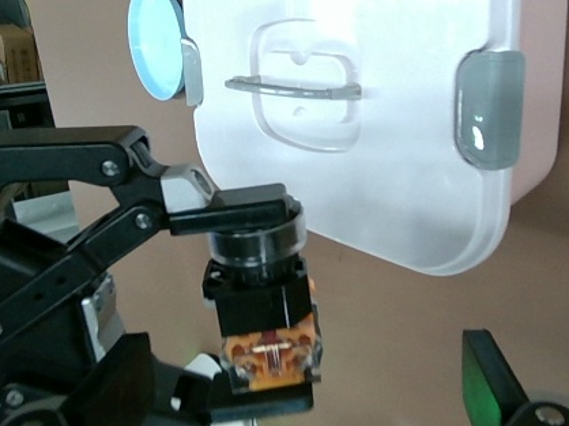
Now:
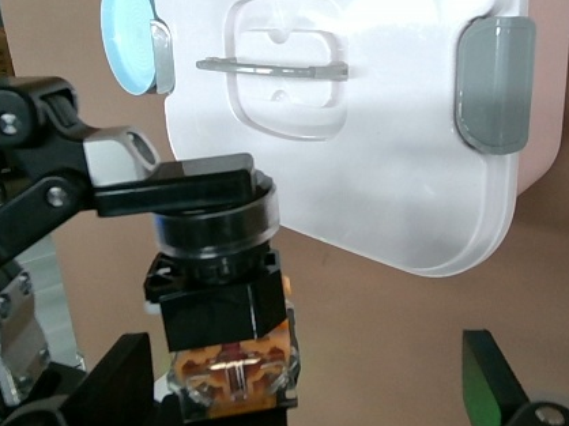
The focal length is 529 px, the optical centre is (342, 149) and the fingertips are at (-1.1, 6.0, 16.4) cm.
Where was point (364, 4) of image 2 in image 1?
[375, 34]
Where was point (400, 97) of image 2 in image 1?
[408, 117]
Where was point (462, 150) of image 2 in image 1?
[461, 165]
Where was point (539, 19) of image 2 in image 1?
[530, 48]
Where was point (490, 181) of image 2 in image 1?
[486, 193]
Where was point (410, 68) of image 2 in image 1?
[416, 92]
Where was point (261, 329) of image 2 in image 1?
[292, 320]
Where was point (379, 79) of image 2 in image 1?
[389, 100]
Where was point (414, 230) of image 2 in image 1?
[420, 234]
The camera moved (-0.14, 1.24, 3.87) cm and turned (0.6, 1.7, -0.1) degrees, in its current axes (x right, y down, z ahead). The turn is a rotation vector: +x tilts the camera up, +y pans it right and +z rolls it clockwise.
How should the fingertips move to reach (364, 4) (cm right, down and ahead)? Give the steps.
Same point in image 1: (375, 34)
Lens distortion: small
Without the rotation = (375, 34) rotated by (-0.6, -1.7, 0.1) degrees = (359, 40)
Parallax in y = 40 - 4 = 36 px
Pixels from centre = 40 - 149 = -109 px
Depth = (focal length * move down - pixels from centre * move ahead) / parallax = (529 * 1.24 - (-109) * 3.87) / 36 = (655.96 - (-421.83)) / 36 = 1077.79 / 36 = 29.9 cm
Right of the camera = (x - centre x) * depth / focal length = (364 - 342) * 29.9 / 529 = 1.2 cm
Down from the camera = (y - centre y) * depth / focal length = (4 - 149) * 29.9 / 529 = -8.2 cm
Offset = (right, down, depth) - fingertips = (1.2, -8.2, 29.9) - (-1.1, 6.0, 16.4) = (2.3, -14.2, 13.5) cm
Is that point where the fingertips would close? no
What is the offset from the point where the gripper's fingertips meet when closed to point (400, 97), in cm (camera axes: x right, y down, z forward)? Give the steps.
Same point in image 1: (408, 117)
Lens distortion: small
Without the rotation = (408, 117) rotated by (-0.6, -1.7, 0.1) degrees = (392, 123)
Parallax in y = 123 - 97 = 26 px
Pixels from centre = 123 - 149 = -26 px
Depth = (focal length * move down - pixels from centre * move ahead) / parallax = (529 * 1.24 - (-26) * 3.87) / 26 = (655.96 - (-100.62)) / 26 = 756.58 / 26 = 29.1 cm
Right of the camera = (x - centre x) * depth / focal length = (400 - 342) * 29.1 / 529 = 3.2 cm
Down from the camera = (y - centre y) * depth / focal length = (97 - 149) * 29.1 / 529 = -2.9 cm
Offset = (right, down, depth) - fingertips = (3.2, -2.9, 29.1) - (-1.1, 6.0, 16.4) = (4.3, -8.9, 12.7) cm
Is that point where the fingertips would close? no
